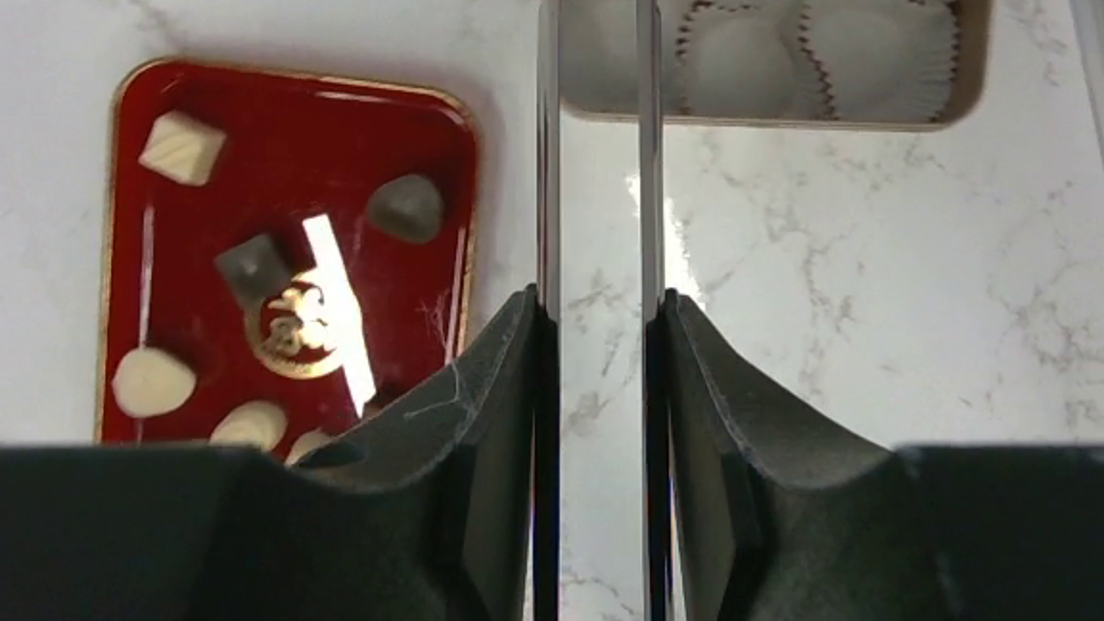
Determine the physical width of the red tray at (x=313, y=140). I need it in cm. 16.6 cm
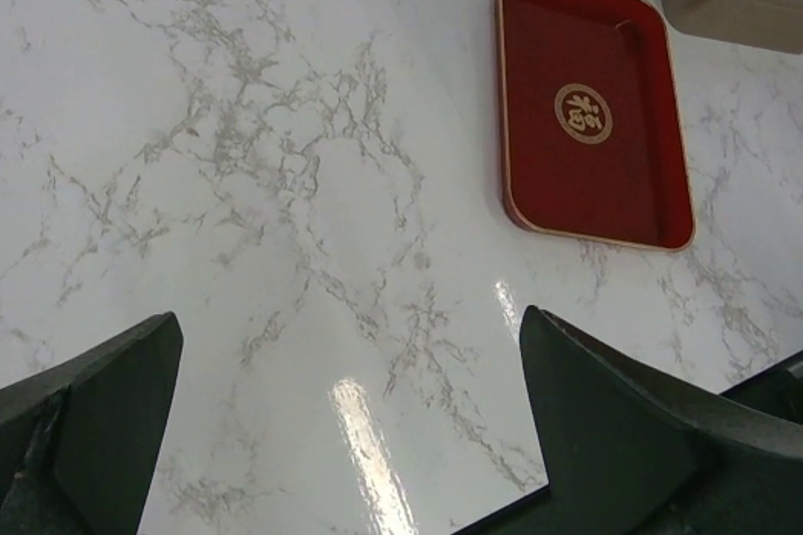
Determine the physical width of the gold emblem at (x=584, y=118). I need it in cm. 5.6 cm
